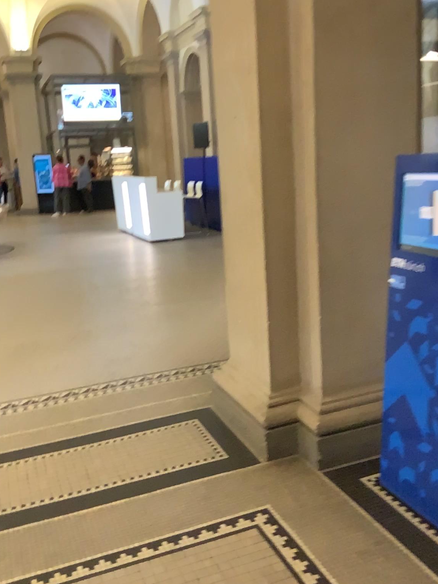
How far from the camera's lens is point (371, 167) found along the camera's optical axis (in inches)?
107

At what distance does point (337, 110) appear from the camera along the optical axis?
8.63 ft

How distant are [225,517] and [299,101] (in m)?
1.76

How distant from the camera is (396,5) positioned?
263 cm

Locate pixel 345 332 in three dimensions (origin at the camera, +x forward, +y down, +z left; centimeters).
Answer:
(286, 19, -60)

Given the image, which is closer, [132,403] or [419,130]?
[419,130]

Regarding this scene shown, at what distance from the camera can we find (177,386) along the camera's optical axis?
3886mm

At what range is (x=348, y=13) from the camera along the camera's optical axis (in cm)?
256

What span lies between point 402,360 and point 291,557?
0.87m

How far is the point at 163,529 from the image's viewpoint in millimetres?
2404

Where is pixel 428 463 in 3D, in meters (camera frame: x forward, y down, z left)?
(2.33, 0.66, -0.80)

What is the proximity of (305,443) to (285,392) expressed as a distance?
0.83 feet

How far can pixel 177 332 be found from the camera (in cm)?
493

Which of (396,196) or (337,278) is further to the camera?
(337,278)

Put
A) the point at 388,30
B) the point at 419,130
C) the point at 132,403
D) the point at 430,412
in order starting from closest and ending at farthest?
the point at 430,412 → the point at 388,30 → the point at 419,130 → the point at 132,403

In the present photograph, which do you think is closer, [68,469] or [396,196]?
[396,196]

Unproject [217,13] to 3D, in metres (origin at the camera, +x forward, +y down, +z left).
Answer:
(2.85, -1.33, 0.01)

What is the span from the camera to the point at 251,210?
2.90 meters

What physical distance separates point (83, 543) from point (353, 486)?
3.77 feet

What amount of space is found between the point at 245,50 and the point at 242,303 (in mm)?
1226

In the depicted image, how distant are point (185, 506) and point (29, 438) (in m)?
1.16

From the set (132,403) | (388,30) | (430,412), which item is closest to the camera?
(430,412)

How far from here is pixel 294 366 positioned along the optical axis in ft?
9.63
